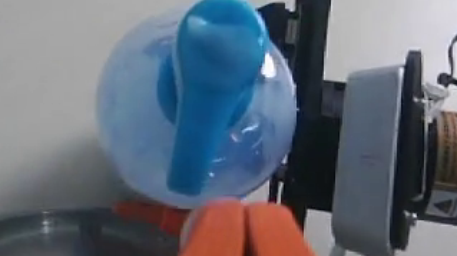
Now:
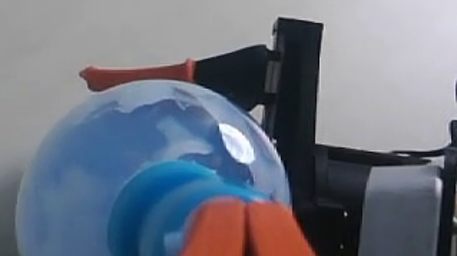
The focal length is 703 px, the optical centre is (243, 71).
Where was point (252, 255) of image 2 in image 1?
on the gripper
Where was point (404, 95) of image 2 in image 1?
hidden
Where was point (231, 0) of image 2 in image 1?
hidden
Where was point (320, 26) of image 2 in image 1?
out of view
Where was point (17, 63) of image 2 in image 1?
[100, 54]
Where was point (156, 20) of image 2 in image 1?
hidden
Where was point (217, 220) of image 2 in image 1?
on the gripper
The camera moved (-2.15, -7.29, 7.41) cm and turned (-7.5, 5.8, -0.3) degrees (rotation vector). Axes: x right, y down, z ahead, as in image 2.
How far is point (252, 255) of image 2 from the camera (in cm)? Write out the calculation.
Match in image 1: it moves with the camera, so can't triangulate
Estimated depth ~ 9.9 cm
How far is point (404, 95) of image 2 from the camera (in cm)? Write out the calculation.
Match in image 1: hidden, so can't triangulate
Estimated depth ~ 49.0 cm
